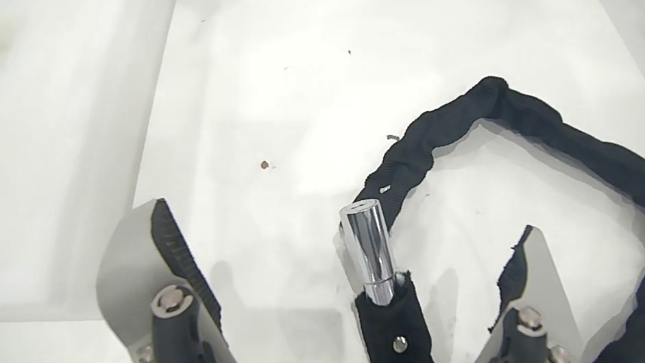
Input: What is the longest measurement of the silver cylinder seen at (364,232), in cm?
Output: 4.7 centimetres
Input: Does the silver cylinder seen at (364,232) fit in 3 centimetres of space side to side?
Output: Yes
